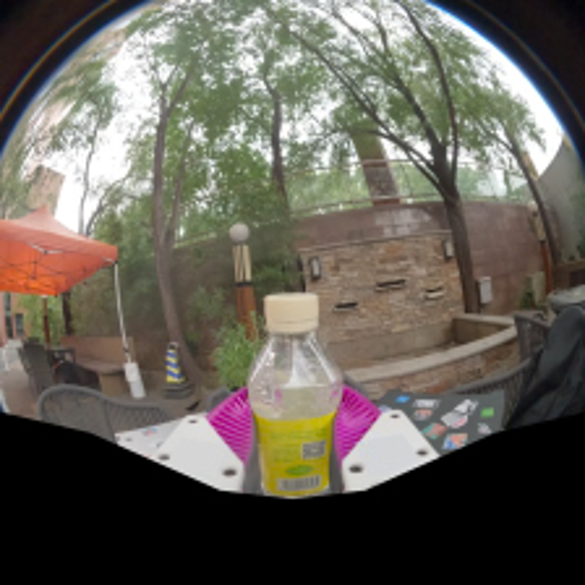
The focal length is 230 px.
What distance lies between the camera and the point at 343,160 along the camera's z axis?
9.710 ft

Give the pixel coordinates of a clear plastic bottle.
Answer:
[293,398]

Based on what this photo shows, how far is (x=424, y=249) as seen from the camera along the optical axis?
2885mm

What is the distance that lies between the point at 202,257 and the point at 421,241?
3141 millimetres

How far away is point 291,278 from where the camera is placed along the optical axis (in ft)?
9.30

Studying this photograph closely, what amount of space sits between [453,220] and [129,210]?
17.327 ft

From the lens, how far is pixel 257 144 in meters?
2.89

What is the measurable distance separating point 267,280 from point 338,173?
1875mm

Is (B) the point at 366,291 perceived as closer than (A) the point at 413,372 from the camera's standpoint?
No

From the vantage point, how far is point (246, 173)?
2.91 meters

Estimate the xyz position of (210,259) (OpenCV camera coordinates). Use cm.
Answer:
(-114.7, -43.0, 296.7)

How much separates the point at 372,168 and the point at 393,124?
1.03 meters

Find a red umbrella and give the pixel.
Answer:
[48, 254]

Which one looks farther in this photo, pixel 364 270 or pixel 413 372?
pixel 364 270

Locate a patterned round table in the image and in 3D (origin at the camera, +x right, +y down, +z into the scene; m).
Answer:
(466, 411), at (0.378, 0.264, 0.330)

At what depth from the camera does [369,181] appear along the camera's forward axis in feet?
9.68

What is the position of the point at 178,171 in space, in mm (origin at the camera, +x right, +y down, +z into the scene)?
(-1852, -1934, 2951)

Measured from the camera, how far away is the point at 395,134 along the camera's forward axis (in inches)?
106.85

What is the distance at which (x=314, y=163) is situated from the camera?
2987 mm
